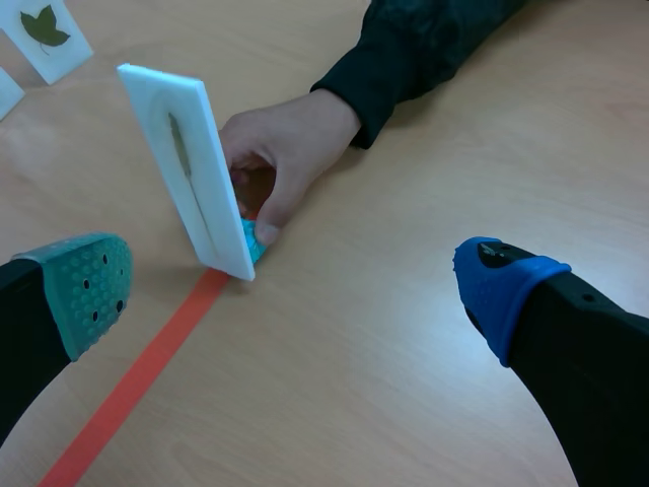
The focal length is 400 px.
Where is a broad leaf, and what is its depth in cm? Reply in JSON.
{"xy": [47, 37], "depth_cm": 38.9}
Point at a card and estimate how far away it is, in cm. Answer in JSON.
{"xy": [189, 167], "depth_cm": 22.5}
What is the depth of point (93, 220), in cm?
33.8
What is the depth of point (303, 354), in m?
0.278
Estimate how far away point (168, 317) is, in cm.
29.5
